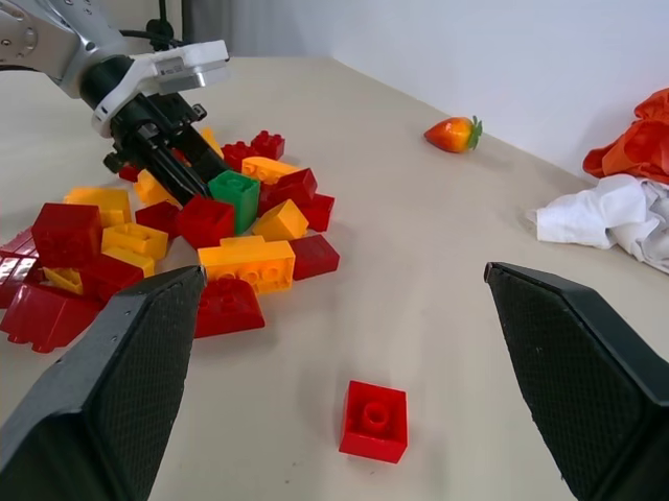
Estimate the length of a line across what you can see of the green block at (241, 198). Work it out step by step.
Physical size ~ 4.6 cm
Opposite edges: (225, 171), (254, 219)
Apparent size = sqrt((254 - 225)**2 + (219 - 171)**2) = 56 px
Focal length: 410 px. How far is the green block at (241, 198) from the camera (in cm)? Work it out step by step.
Depth = focal length * physical size / apparent size = 410 * 4.6 / 56 = 33.7 cm
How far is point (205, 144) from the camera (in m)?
0.343
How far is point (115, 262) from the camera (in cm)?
25.1
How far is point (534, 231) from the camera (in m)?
0.454
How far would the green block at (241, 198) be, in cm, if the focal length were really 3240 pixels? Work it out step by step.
Depth = focal length * physical size / apparent size = 3240 * 4.6 / 56 = 266.1 cm
